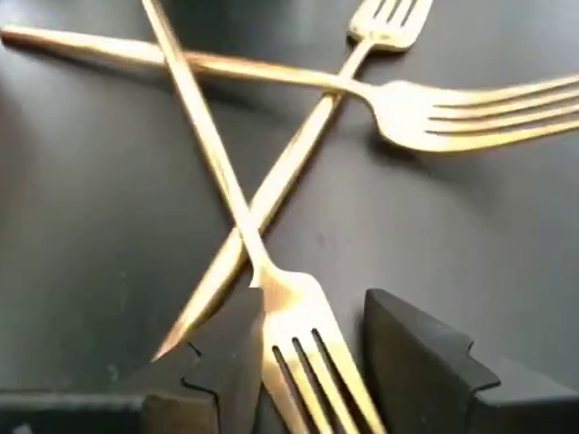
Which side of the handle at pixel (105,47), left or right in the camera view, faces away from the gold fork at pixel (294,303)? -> Left
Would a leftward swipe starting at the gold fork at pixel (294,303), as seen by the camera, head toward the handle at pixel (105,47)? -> Yes
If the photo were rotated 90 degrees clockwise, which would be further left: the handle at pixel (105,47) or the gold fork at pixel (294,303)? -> The gold fork
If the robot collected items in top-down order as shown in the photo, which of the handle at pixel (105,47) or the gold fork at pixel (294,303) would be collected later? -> The gold fork
